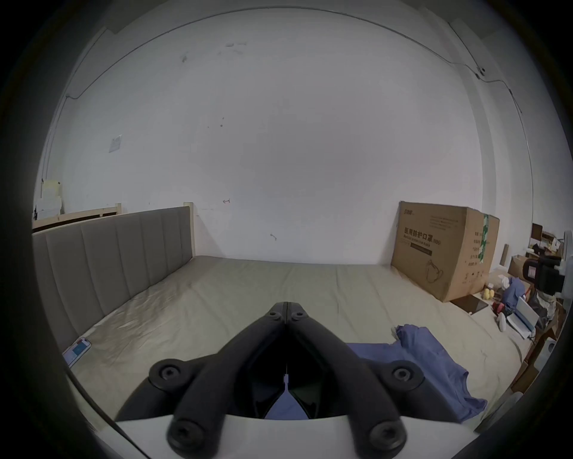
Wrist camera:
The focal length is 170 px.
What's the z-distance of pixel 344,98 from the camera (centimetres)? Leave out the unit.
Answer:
93
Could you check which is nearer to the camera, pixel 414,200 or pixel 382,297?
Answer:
pixel 382,297
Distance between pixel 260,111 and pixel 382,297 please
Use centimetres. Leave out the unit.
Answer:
131
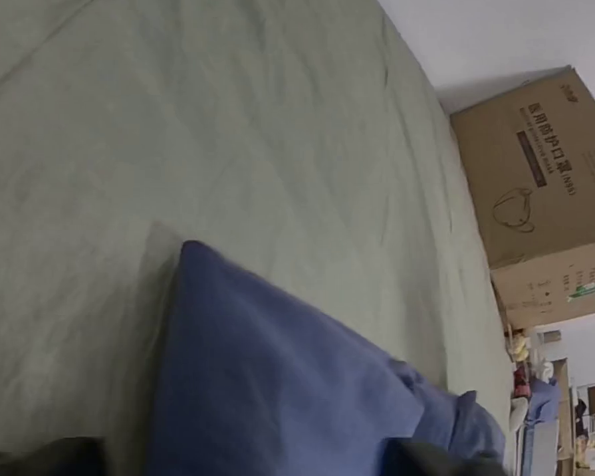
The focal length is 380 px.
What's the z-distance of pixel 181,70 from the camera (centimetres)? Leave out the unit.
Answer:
17
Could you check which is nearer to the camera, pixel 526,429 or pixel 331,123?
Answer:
pixel 331,123
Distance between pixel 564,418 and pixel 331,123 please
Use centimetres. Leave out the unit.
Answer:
186
